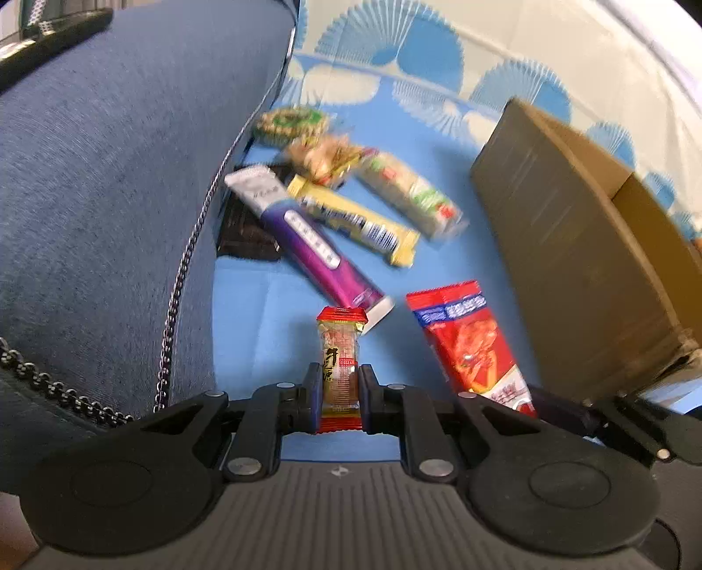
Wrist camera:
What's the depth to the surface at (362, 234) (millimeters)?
253 mm.
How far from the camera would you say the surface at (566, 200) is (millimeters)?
215 mm.
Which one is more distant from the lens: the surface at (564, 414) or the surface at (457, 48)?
The surface at (457, 48).
